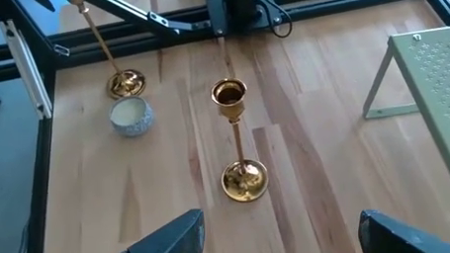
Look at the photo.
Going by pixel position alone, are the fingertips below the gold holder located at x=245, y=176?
yes
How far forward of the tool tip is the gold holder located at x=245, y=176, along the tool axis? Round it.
approx. 33 cm
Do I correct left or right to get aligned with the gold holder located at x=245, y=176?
left
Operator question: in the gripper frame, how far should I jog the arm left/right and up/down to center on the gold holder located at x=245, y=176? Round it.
3 cm left; 12 cm down
